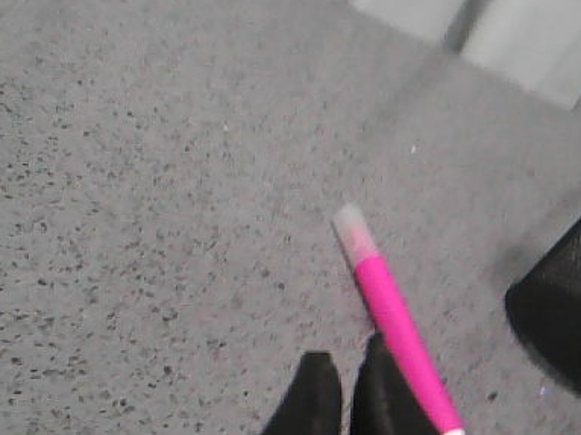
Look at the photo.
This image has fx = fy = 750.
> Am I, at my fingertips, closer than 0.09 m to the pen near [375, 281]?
Nope.
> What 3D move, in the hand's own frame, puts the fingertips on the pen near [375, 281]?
Right 0.014 m, down 0.083 m, forward 0.203 m.
